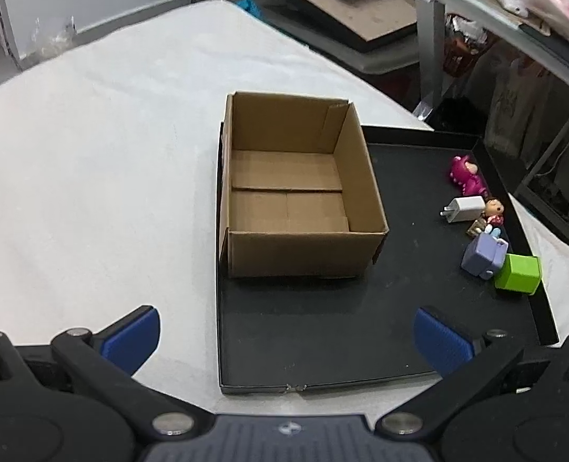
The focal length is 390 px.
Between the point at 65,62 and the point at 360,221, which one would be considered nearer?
the point at 360,221

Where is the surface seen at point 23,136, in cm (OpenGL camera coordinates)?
(-40.3, 14.2, -49.2)

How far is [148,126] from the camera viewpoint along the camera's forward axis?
1.724ft

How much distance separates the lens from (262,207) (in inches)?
17.89

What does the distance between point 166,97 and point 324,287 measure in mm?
383

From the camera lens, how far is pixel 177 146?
0.508 meters

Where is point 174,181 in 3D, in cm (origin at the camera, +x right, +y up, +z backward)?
(-13.7, 6.2, -47.3)

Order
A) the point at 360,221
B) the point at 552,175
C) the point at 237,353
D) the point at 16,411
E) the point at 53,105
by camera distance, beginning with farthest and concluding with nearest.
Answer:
the point at 552,175
the point at 53,105
the point at 360,221
the point at 237,353
the point at 16,411

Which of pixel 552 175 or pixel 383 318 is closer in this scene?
pixel 383 318

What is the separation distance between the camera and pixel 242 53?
65.4 cm

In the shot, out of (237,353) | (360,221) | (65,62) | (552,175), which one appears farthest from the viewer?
(552,175)

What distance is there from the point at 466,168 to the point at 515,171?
58.1 cm

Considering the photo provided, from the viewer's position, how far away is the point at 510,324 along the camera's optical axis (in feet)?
1.348

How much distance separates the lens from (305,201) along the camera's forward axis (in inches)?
18.38

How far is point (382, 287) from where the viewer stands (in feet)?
1.386

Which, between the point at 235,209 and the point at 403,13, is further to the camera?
the point at 403,13

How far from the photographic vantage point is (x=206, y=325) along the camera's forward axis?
0.376 meters

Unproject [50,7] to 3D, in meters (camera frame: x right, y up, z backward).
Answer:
(-0.939, 0.881, -1.162)

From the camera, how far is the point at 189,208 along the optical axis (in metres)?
0.451

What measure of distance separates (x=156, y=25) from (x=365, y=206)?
604 mm

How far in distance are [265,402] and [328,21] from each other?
72.5 centimetres

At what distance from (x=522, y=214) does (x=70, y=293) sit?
602 mm

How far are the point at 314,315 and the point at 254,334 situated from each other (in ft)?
0.216
